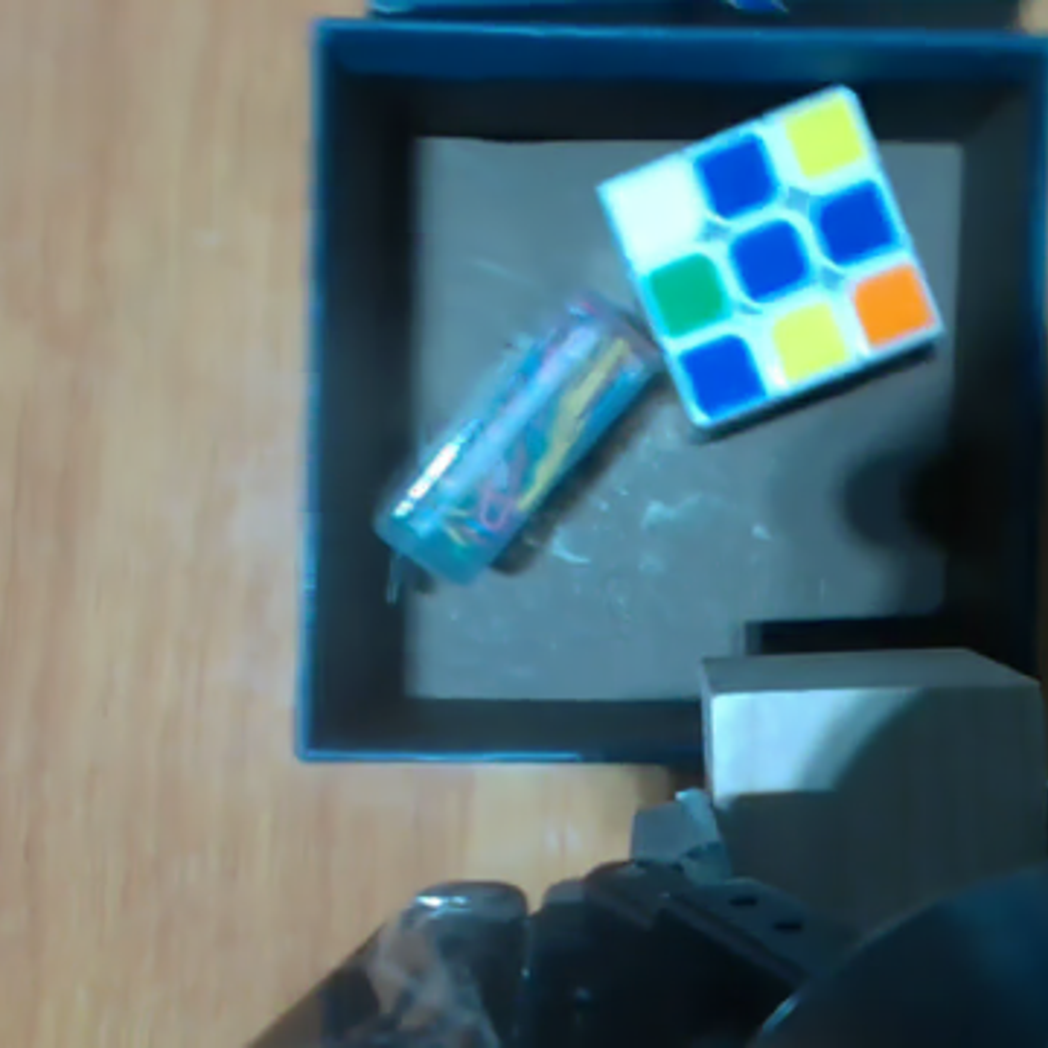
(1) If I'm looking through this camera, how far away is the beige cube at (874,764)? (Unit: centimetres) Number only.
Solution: 17
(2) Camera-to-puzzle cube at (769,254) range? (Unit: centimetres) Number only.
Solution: 27
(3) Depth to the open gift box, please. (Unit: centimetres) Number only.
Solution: 29
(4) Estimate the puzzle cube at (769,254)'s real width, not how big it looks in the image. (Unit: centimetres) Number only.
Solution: 6
